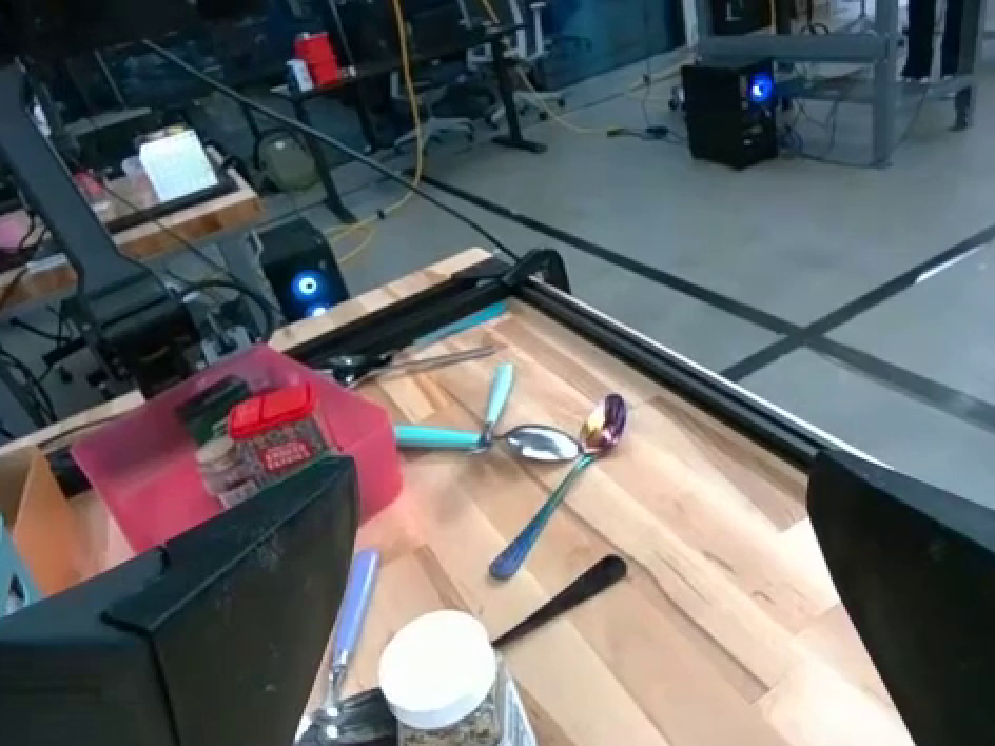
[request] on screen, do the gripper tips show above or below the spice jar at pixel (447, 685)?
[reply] The gripper tips appear above the spice jar at pixel (447, 685) in the image.
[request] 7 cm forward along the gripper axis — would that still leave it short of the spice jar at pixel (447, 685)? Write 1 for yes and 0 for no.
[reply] 1
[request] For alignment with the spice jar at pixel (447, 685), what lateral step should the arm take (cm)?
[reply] Approximately 4 cm left.
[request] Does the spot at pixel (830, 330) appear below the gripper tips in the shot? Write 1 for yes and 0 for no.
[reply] 0.
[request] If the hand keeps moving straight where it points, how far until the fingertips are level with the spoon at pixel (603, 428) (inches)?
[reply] 15 in along the approach axis.
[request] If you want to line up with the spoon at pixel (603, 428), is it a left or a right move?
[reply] Should be right.
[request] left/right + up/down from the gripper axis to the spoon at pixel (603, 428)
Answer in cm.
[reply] The gripper should go 4 cm right and 16 cm down.
